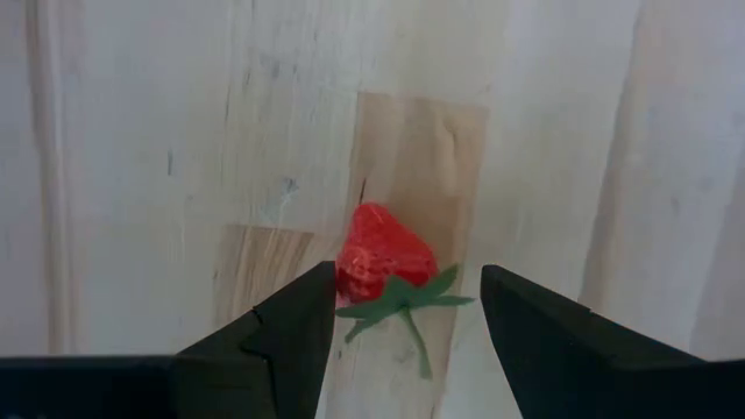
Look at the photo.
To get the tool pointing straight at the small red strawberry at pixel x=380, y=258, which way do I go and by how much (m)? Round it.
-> Left: 0.01 metres, up: 0.01 metres
